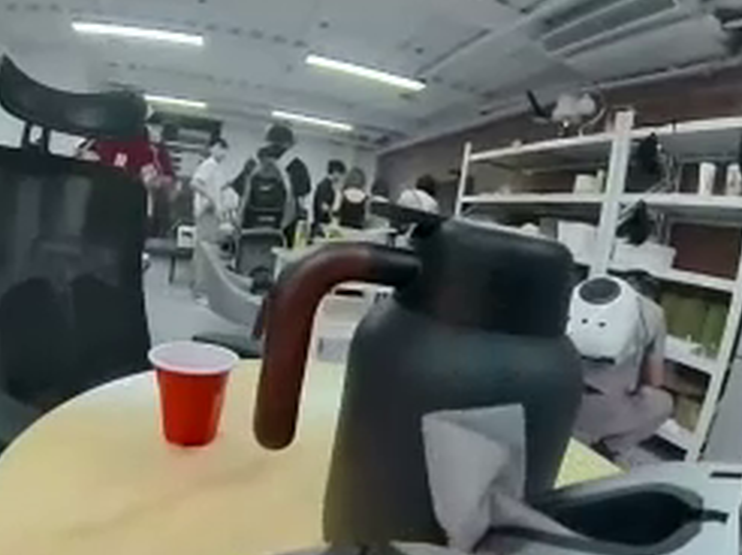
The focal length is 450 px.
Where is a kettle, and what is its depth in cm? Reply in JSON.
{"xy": [469, 333], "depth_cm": 20.5}
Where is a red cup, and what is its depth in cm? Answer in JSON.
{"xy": [194, 375], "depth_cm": 35.0}
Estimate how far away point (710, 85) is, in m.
2.581
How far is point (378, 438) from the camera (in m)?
0.220
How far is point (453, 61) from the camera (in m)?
4.303
